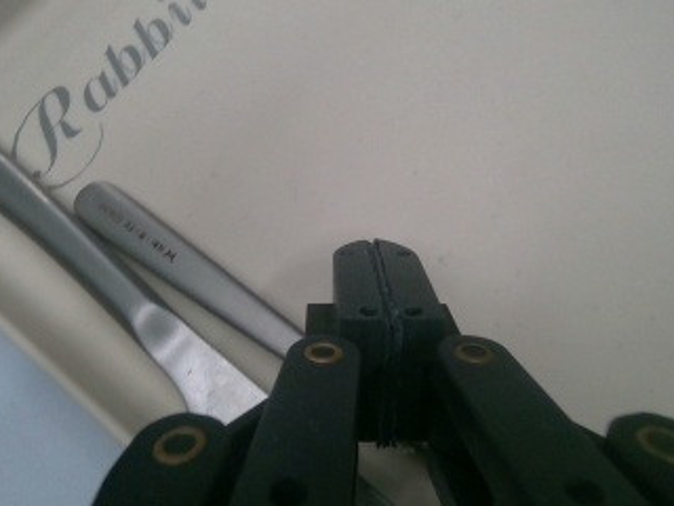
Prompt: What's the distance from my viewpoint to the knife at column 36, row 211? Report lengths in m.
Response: 0.125 m.

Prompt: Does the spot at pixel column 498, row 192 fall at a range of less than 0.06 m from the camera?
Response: No.

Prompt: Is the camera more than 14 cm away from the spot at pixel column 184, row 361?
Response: No.

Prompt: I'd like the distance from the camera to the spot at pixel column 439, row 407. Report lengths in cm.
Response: 7.5 cm.

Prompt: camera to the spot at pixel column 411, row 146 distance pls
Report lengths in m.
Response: 0.129 m.

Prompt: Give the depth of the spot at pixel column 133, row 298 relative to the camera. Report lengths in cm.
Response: 11.3 cm.

